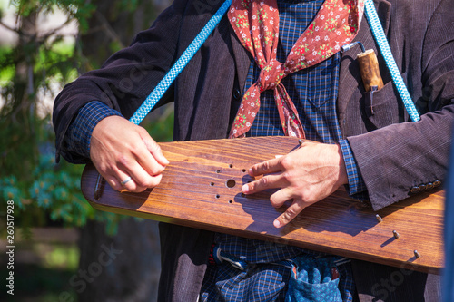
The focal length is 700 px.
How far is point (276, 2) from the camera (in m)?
1.277
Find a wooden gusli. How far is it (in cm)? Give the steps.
Location: (253, 216)
Opposite edges: (84, 170), (441, 240)
Apparent size = √((441 - 84)² + (240 - 170)²) = 364 px
True size ≈ 60.0 cm
Distance from the camera = focal length × true size / apparent size = 700 × 60.0 / 364 = 115.4 cm
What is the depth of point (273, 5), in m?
1.267
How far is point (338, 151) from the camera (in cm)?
111.5
